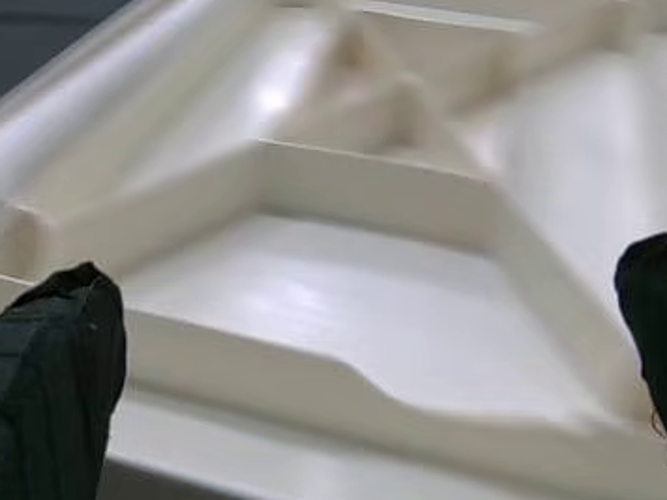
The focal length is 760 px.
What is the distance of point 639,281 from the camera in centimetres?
10.2

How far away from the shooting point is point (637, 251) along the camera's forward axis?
0.104 meters

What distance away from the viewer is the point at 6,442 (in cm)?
6.7

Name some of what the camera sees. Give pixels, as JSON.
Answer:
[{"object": "ribbed underside", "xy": [416, 270]}]

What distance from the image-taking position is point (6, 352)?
7.6 centimetres

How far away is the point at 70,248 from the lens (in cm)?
27.0

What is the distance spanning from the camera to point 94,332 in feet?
0.302

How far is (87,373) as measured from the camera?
0.293ft
